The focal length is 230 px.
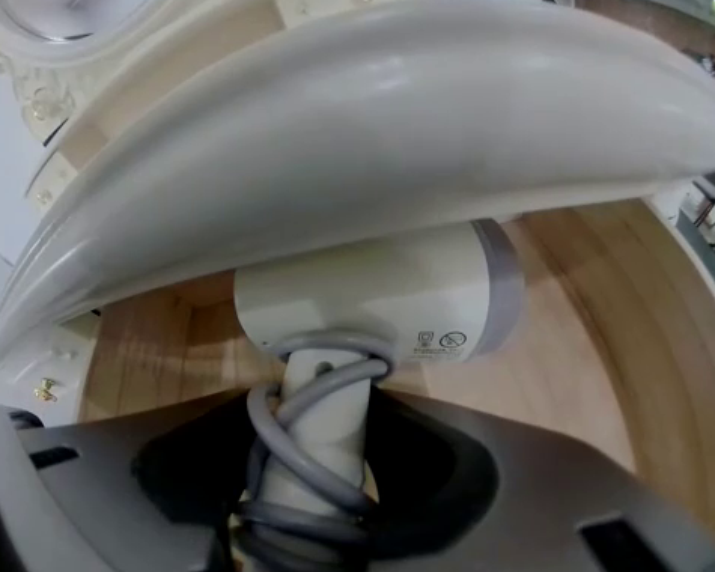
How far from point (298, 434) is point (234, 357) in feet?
0.344

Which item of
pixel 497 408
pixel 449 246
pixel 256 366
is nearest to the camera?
pixel 449 246

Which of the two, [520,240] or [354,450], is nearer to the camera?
[354,450]

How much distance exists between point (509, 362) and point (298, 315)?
120 millimetres

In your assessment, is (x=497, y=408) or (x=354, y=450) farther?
(x=497, y=408)

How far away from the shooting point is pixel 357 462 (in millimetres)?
68

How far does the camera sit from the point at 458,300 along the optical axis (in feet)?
0.262

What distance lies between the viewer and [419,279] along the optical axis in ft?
0.261

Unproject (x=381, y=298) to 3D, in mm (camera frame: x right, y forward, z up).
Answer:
(9, 81, -5)

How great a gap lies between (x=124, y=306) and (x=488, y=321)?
0.658 feet

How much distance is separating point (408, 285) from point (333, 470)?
6.7 centimetres

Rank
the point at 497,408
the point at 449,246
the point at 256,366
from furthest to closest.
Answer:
1. the point at 256,366
2. the point at 497,408
3. the point at 449,246

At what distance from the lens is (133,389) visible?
93 millimetres

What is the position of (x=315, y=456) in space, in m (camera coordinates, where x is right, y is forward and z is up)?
(-0.012, 0.064, -0.056)

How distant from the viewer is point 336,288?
8.2cm

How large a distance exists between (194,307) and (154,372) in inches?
2.80

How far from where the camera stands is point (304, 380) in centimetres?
7.7

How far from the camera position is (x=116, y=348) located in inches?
3.52

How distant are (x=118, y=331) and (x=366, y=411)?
152 mm

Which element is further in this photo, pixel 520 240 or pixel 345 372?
pixel 520 240

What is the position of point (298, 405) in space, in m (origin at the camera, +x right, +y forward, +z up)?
(-0.018, 0.068, -0.039)

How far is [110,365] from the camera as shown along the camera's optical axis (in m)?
0.082

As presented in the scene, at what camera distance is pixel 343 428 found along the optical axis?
2.78 inches
